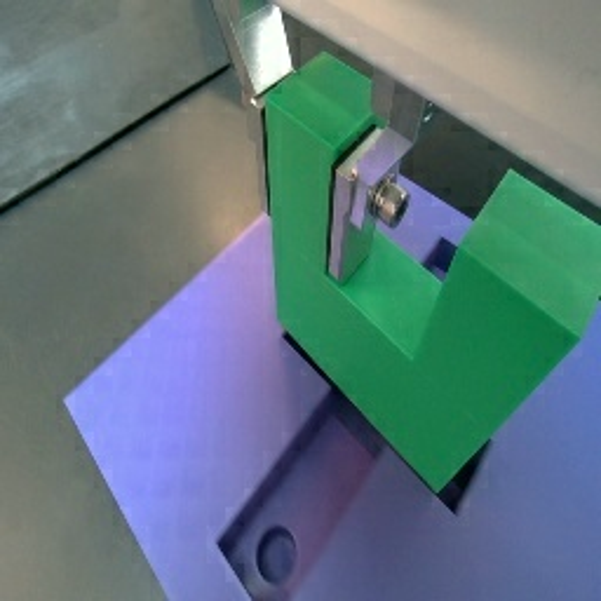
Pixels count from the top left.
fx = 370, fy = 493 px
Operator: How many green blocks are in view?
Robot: There is one green block.
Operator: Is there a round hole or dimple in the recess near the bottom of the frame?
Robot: Yes, there's a round one in the recess near the bottom.
Operator: Going by depth from the camera, is pixel 261,271 the nearer one relative to pixel 524,566? Return a boolean.
Robot: False
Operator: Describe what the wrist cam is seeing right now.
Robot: A green U-shaped block is held by metal gripper fingers clamped on one of its arms. Below it is a purple-blue board with recessed slots, sitting on a grey surface.
Operator: the point at pixel 167,400 vs pixel 66,339, which is further away
Robot: pixel 66,339
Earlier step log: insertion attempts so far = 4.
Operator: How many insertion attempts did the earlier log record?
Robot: The log recorded 4 insertion attempts.
